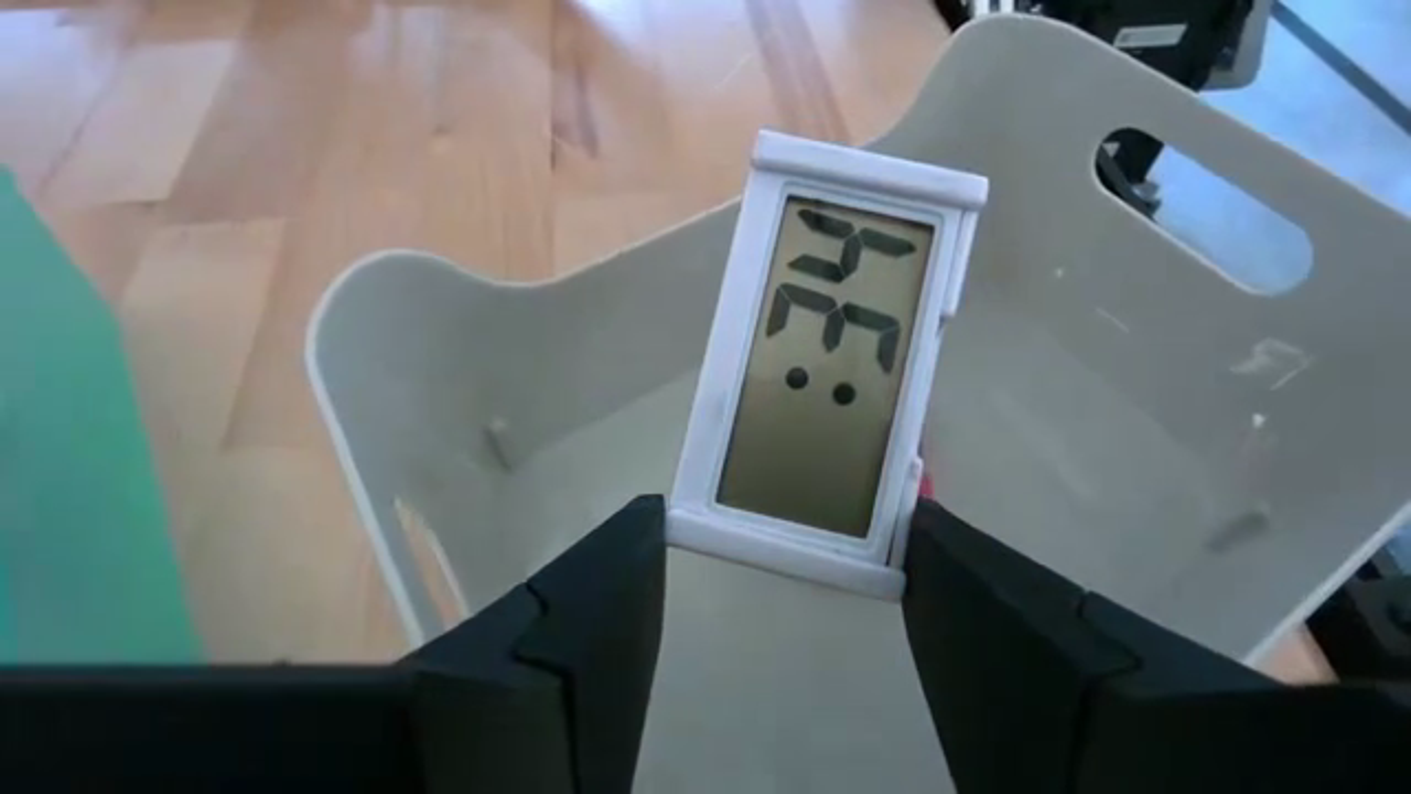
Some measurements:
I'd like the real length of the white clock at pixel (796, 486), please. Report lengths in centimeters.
6.1 centimeters.

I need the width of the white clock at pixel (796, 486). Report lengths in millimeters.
32 millimeters.

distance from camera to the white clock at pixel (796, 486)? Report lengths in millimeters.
101 millimeters.

